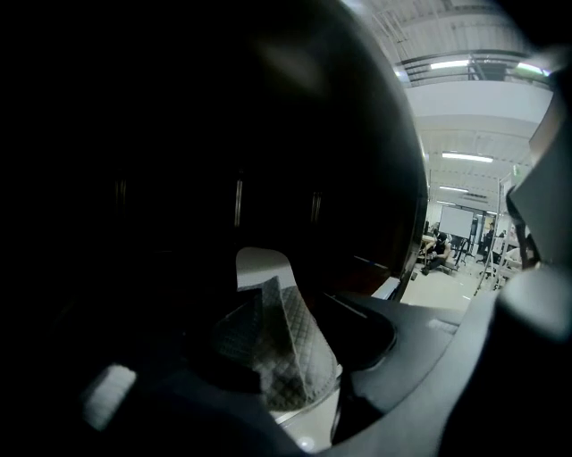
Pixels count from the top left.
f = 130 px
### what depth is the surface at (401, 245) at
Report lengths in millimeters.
Looks like 340 mm.

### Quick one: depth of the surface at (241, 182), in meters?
About 0.421 m from the camera.

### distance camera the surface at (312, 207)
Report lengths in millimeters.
It's 643 mm away.

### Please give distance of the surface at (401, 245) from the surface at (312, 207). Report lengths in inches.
I get 16.1 in.

